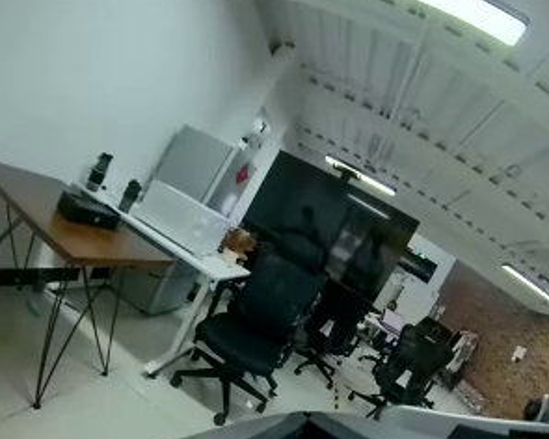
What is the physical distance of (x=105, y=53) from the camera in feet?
4.754

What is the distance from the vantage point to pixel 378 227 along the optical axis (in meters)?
2.012

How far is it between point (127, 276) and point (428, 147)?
343.1cm

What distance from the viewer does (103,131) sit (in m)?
1.721

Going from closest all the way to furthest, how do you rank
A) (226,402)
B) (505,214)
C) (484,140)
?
1. (226,402)
2. (484,140)
3. (505,214)

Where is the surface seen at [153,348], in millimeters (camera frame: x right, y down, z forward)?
(-848, 858, 1732)

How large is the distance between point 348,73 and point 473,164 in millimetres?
1735

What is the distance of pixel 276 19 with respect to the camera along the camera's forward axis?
2.645 metres

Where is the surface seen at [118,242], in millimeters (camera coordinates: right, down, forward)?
(-665, 82, 1132)

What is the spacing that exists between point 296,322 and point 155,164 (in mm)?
1716

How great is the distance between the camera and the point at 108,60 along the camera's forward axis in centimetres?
149.6

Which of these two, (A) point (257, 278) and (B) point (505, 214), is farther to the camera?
(B) point (505, 214)

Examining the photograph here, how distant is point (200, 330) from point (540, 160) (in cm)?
314.4

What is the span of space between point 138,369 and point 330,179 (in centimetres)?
185.4

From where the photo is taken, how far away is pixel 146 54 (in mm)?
1704

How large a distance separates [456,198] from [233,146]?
3348 mm

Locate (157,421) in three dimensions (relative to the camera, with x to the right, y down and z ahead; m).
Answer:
(-0.612, 0.978, 1.136)

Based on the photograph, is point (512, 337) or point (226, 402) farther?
point (512, 337)

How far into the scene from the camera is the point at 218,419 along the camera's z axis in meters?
1.309

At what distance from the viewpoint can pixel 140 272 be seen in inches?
83.66

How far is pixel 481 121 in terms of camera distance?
2206mm

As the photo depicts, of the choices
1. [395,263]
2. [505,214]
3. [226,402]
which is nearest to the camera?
[226,402]

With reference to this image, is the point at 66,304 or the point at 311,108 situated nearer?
the point at 66,304
